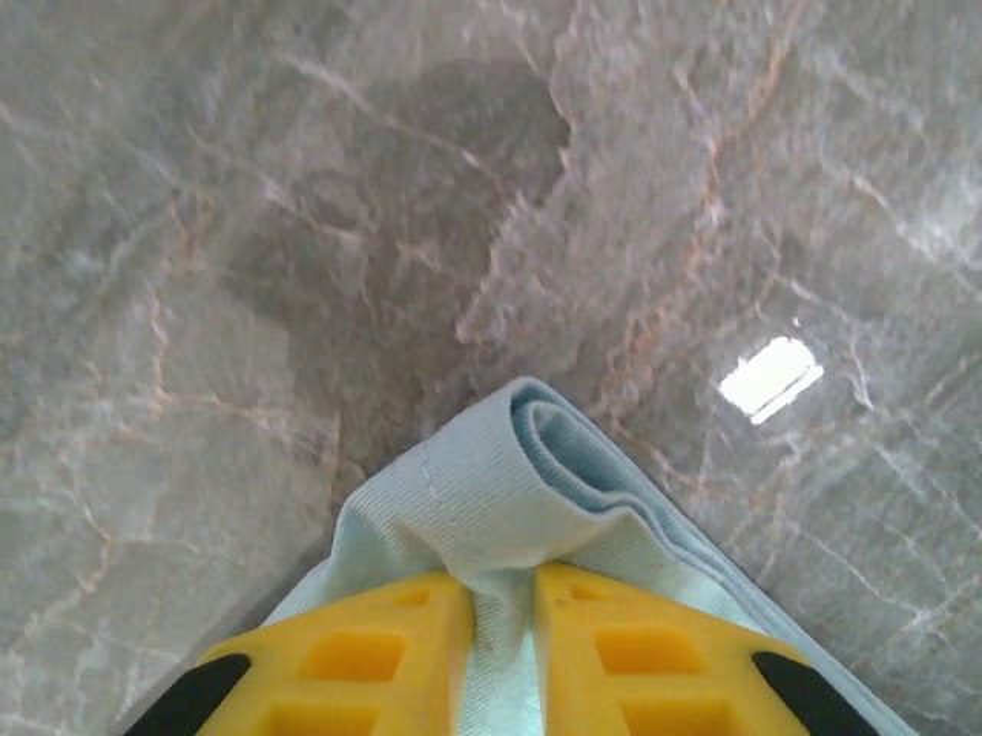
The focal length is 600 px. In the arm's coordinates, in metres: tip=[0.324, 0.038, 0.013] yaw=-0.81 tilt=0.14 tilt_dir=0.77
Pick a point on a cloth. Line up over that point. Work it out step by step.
Cloth: at (519, 486)
Where the gripper would land: (499, 588)
Gap right in the picture ≈ 0.003 m
Gap up in the picture ≈ 0.023 m
Picture right, in the arm's axes = (cos(yaw), sin(yaw)) = (cos(-0.81), sin(-0.81)) = (0.689, -0.724)
Picture up, in the arm's axes = (-sin(yaw), cos(yaw)) = (0.724, 0.689)
Move = gap right × picture right + gap up × picture up = 0.003 × (0.689, -0.724) + 0.023 × (0.724, 0.689) = (0.019, 0.014) m
Goal = tip + move = (0.324, 0.038) + (0.019, 0.014) = (0.343, 0.052) m
Length of the move = √(0.019² + 0.014²) = 0.024 m
Lined up before moving (within 0.02 m)? 0.024 ≥ 0.02, so no
